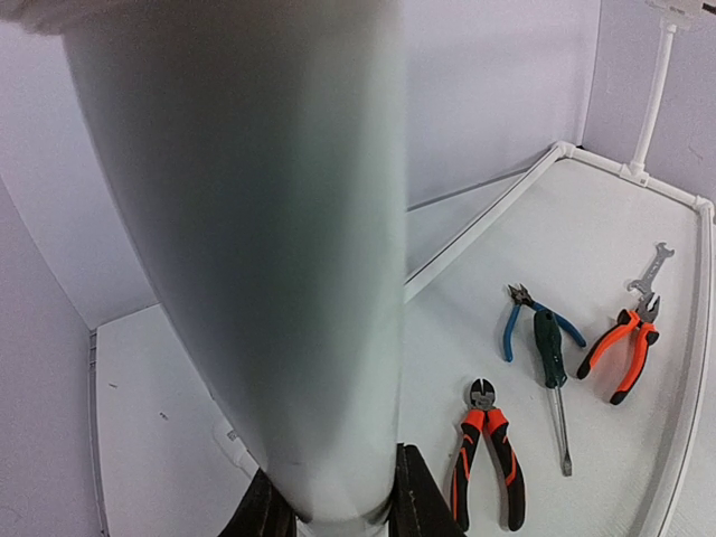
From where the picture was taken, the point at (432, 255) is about 21.2 in away.
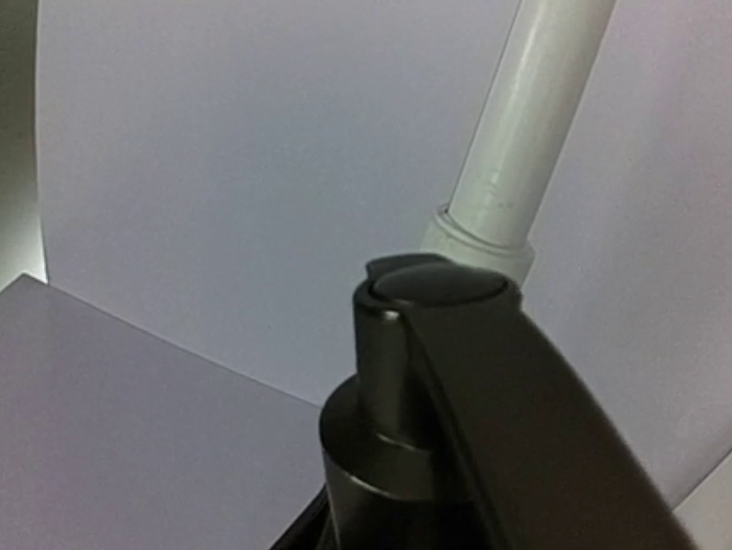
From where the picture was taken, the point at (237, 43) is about 20.2 in away.
